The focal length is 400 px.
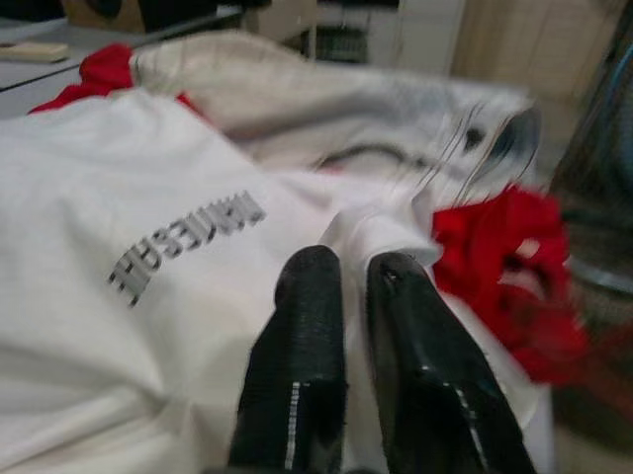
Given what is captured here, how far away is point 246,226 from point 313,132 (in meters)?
0.166

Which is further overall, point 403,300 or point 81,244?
point 81,244

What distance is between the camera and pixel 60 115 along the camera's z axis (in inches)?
10.68

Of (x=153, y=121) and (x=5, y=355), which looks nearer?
(x=5, y=355)

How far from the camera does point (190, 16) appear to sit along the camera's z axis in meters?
0.865

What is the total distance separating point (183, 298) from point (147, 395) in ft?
0.133

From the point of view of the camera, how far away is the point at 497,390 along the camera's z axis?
6.2cm

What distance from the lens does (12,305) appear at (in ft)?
0.533

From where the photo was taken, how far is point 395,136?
13.74 inches

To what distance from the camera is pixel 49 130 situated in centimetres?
24.3

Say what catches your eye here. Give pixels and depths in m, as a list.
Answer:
- white shirt [128,197]: 0.186 m

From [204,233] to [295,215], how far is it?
0.162 feet

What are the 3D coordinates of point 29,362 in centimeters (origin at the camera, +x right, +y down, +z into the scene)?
(-11.2, 4.8, 15.4)

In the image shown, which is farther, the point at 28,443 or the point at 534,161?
the point at 534,161

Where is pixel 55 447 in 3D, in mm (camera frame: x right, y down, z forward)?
(-98, 77, 148)

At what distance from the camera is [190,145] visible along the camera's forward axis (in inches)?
9.37

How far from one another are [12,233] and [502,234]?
0.863 ft

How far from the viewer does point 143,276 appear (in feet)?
0.537
